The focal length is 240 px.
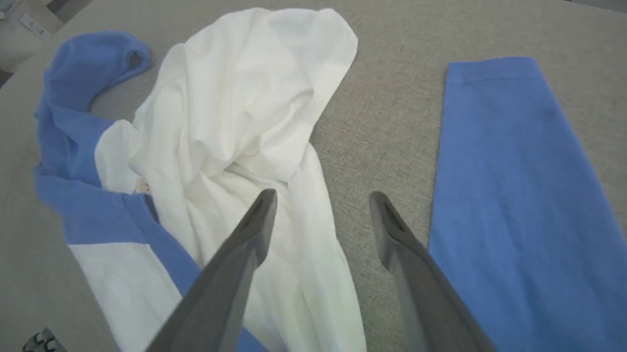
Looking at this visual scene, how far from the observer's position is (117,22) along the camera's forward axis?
11.84 inches

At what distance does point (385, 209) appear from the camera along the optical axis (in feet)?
0.305

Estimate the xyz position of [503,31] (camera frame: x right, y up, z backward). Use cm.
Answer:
(15.7, 11.9, -18.9)

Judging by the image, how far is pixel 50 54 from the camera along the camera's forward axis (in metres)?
0.300

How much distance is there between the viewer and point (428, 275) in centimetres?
6.8

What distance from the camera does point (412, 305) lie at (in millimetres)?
64

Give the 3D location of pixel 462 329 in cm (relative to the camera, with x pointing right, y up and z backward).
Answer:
(3.4, -3.5, -5.4)

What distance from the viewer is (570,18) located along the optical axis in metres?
0.190

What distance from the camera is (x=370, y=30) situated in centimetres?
21.3

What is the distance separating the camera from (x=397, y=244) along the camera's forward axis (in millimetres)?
80

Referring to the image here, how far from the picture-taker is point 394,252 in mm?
79

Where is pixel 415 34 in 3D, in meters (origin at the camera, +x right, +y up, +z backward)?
(0.089, 0.121, -0.203)
